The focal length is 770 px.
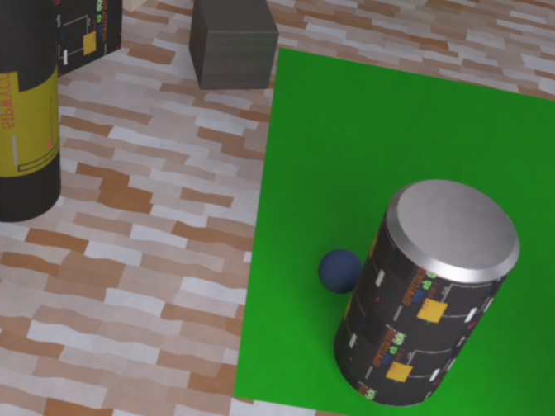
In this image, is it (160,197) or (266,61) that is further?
(266,61)

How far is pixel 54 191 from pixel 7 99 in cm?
9.0

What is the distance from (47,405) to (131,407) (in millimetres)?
43

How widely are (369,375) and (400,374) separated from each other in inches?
0.75

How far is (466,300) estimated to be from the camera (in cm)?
36.1

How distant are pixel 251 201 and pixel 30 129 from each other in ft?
0.52

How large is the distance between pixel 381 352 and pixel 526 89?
37.3 centimetres

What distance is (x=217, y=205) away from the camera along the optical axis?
52.0 cm

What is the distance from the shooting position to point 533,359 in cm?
47.6

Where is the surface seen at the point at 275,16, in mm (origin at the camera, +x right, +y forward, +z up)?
(-2, 693, 172)

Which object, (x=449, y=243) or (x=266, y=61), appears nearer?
(x=449, y=243)

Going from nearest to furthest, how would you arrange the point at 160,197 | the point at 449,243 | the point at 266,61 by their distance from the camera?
the point at 449,243 < the point at 160,197 < the point at 266,61

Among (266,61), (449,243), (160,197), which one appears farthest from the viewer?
(266,61)

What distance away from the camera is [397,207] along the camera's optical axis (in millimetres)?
369

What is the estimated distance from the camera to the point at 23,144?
0.44m

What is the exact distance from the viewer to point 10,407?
395mm

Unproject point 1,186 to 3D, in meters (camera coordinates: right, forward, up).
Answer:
(-0.163, 0.455, 0.013)

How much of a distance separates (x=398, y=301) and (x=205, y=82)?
0.944 ft

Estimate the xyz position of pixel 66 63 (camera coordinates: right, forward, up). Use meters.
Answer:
(-0.159, 0.579, 0.108)

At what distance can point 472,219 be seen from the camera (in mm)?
373

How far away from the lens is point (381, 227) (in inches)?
14.89

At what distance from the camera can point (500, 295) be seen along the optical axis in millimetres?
508
